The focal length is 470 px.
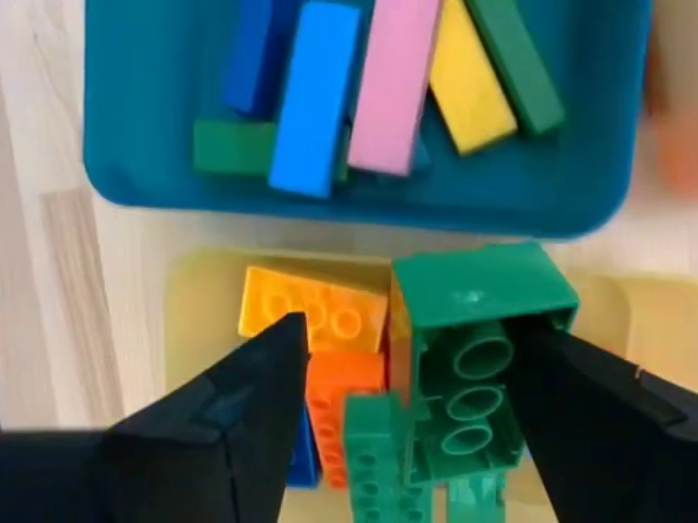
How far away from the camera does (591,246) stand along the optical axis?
0.199 meters

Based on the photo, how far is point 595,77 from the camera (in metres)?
0.164

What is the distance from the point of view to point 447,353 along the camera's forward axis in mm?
92

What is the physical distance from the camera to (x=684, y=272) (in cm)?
18.9

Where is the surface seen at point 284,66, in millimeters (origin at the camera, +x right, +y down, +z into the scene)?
(-29, -89, 216)

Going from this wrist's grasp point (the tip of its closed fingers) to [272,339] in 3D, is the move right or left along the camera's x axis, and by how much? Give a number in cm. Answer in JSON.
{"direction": "left", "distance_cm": 2.7}

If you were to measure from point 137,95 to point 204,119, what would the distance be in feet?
0.094

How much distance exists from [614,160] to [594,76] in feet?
0.134

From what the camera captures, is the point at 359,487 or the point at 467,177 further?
the point at 467,177

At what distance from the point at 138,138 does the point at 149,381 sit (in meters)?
0.134

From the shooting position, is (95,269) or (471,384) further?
(95,269)

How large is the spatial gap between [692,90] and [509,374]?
133mm

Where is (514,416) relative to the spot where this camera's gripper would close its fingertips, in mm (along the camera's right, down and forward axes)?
(24, 15, -5)

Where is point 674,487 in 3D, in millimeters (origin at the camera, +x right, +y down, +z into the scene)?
(39, 27, 55)

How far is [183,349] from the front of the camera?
25.1 centimetres

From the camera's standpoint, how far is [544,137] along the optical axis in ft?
0.637

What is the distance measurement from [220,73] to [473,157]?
12.6 cm

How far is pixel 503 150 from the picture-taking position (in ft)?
0.654

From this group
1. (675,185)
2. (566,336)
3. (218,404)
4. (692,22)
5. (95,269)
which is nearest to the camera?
(218,404)

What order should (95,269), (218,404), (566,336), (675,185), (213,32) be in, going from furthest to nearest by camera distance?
(95,269) → (213,32) → (675,185) → (566,336) → (218,404)

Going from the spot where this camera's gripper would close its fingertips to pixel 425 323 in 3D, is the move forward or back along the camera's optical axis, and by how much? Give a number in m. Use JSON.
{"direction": "back", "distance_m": 0.024}

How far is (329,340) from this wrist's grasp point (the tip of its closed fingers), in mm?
96

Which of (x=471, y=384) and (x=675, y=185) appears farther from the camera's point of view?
(x=675, y=185)

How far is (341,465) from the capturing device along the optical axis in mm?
199

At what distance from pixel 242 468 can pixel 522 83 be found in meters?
0.167

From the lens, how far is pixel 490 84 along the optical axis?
0.184 m

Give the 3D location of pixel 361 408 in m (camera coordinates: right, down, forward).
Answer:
(0.005, 0.055, 0.176)
